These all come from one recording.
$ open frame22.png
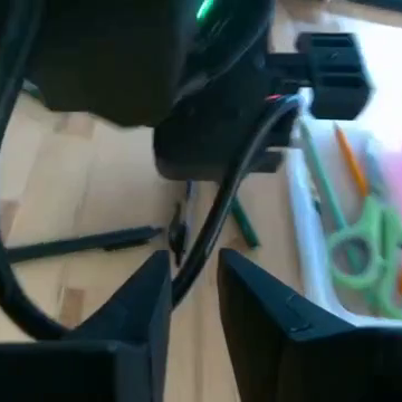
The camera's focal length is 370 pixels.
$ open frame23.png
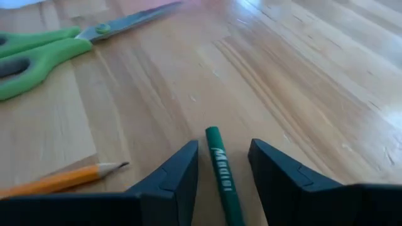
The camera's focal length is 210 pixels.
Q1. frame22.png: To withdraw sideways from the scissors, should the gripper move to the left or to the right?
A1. left

